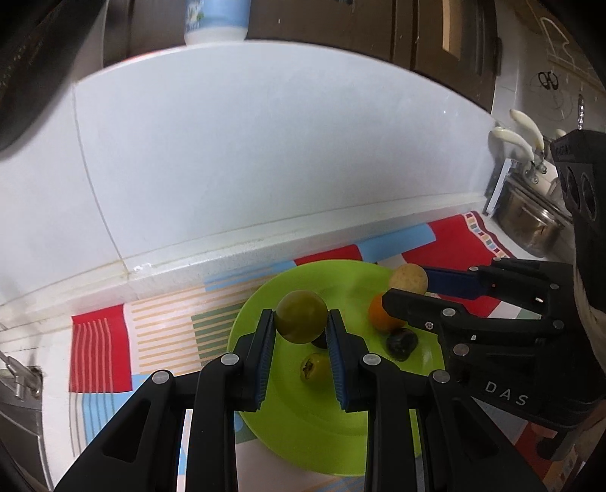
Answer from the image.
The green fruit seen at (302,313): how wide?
About 26 mm
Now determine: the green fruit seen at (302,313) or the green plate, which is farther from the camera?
The green plate
